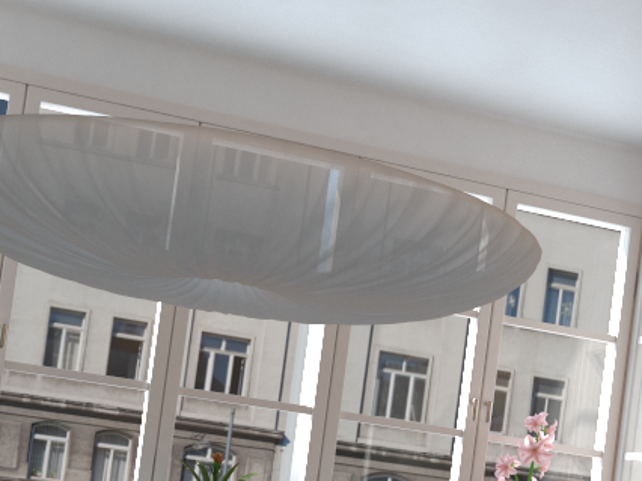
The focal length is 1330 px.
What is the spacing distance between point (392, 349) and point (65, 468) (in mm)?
15470

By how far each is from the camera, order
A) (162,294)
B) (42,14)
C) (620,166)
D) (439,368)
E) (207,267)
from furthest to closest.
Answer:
(439,368), (620,166), (42,14), (162,294), (207,267)

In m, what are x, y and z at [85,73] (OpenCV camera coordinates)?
(-0.93, -0.65, 5.58)

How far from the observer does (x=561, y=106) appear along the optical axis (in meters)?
5.78

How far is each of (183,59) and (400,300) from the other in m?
2.91

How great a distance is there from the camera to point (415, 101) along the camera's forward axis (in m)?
5.94

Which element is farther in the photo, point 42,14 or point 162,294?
point 42,14

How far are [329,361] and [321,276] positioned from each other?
2.85 m

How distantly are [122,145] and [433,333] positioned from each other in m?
53.9

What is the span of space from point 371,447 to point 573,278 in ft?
36.1

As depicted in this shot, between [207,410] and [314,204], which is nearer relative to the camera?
[314,204]

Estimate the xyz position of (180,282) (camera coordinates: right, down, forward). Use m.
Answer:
(-0.34, 0.10, 3.26)

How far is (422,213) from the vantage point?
266 centimetres

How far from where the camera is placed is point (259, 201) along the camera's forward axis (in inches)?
101

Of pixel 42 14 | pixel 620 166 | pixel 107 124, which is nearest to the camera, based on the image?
pixel 107 124

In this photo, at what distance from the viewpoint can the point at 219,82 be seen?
5.72m

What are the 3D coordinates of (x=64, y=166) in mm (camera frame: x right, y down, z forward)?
(-481, -133, 2609)

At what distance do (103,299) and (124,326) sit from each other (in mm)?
1542

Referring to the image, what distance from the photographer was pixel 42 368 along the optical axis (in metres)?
5.36

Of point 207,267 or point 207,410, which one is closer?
point 207,267

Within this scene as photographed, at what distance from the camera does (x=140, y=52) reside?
18.6 ft

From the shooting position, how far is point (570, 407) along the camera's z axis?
5427 centimetres

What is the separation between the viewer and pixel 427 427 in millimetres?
5742
